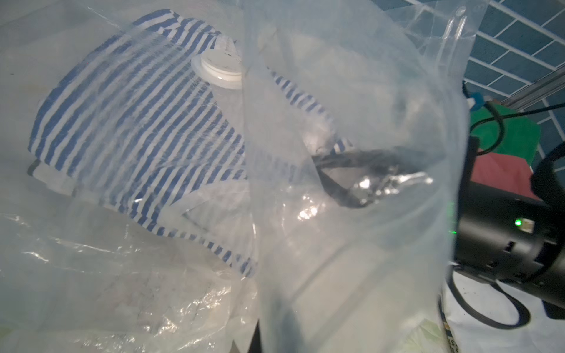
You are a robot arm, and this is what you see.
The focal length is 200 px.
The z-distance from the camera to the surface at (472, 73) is 0.465 m.
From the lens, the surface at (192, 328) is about 0.188 m away.
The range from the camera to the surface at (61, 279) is 0.172 m.
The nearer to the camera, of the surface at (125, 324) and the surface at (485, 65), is the surface at (125, 324).
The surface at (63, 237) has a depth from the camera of 0.180 m.
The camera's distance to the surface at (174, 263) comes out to 0.197 m.
